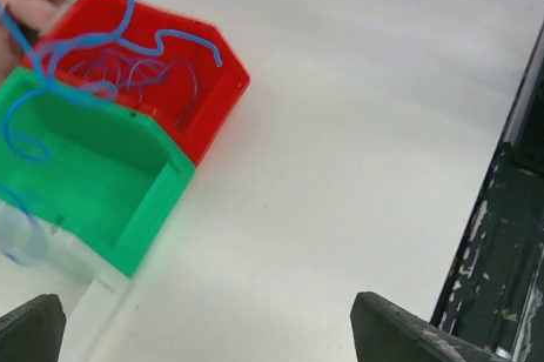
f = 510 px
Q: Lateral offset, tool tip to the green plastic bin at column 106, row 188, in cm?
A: Best guess: 9.8 centimeters to the left.
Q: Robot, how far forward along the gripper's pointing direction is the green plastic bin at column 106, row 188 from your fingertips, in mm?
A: Something like 267 millimeters.
